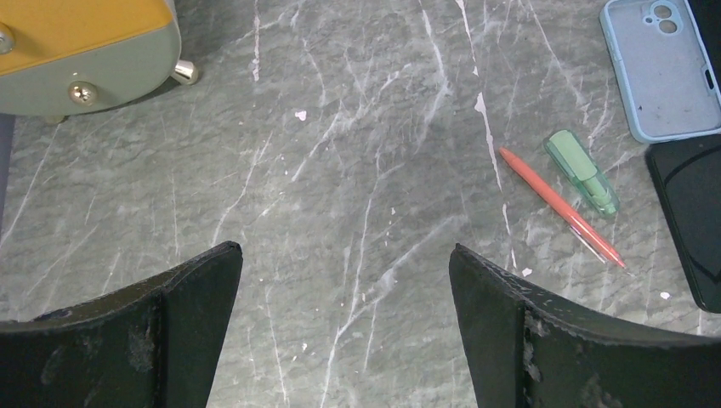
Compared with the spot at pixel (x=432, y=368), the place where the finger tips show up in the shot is higher.
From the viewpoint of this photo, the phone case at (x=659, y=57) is 348 mm away.
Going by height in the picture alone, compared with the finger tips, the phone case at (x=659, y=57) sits higher.
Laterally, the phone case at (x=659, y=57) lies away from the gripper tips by 291 mm to the right.
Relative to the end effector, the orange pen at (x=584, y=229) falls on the right.
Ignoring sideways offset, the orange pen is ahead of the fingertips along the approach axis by 104 mm.
